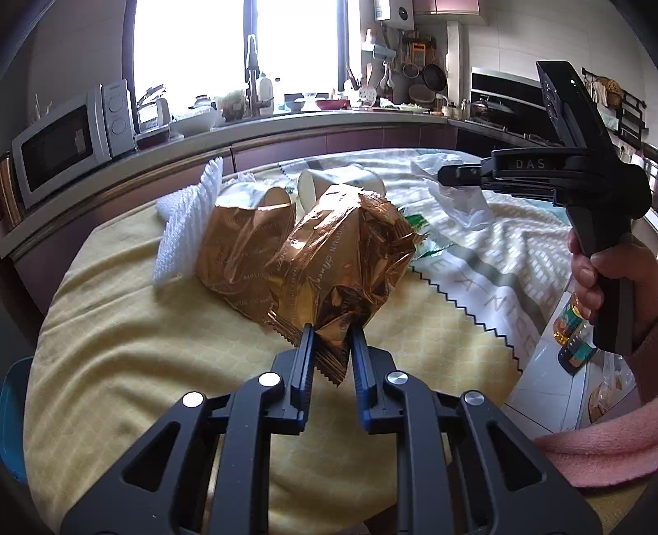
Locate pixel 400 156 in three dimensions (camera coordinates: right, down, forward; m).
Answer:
(0.156, -0.248, 0.520)

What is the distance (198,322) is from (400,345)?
0.14 m

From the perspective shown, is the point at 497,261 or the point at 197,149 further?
the point at 197,149

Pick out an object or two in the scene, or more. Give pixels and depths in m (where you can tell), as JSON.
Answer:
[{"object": "green-printed packet", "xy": [424, 243]}, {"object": "yellow quilted cloth", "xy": [123, 350], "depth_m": 0.125}, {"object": "copper foil wrapper", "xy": [243, 255], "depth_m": 0.184}, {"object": "white foam net sleeve", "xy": [185, 231]}]

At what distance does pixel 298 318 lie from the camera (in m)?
0.12

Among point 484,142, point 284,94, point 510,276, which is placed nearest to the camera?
point 510,276

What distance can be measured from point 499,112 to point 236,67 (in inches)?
62.82

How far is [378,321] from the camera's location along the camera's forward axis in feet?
0.52

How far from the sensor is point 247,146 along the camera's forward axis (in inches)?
24.60

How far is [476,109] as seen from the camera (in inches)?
50.70

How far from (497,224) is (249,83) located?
3.956 ft

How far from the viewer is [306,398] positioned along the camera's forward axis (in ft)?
0.24

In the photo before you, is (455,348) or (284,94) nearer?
(455,348)

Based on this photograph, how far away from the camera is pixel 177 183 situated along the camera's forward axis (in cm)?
53.1

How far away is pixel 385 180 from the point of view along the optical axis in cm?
39.0

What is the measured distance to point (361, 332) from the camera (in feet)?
0.35

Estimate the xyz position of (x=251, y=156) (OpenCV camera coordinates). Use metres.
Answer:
(-0.227, -0.311, 0.648)

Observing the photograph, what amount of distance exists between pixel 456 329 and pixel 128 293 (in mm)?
272
